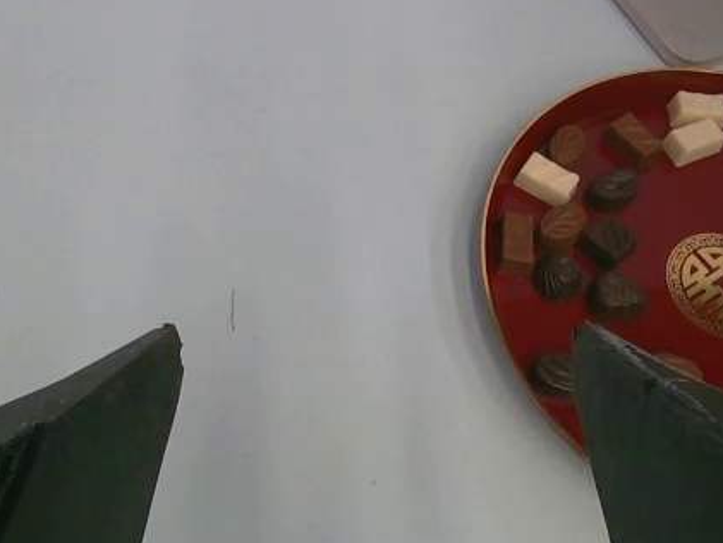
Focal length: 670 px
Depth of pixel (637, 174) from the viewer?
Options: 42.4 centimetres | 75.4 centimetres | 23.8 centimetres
42.4 centimetres

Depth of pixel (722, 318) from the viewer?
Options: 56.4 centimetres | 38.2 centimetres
38.2 centimetres

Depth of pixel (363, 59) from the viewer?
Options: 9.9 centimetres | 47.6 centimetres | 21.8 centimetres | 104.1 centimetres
47.6 centimetres

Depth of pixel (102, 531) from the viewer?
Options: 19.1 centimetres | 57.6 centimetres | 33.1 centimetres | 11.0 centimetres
11.0 centimetres

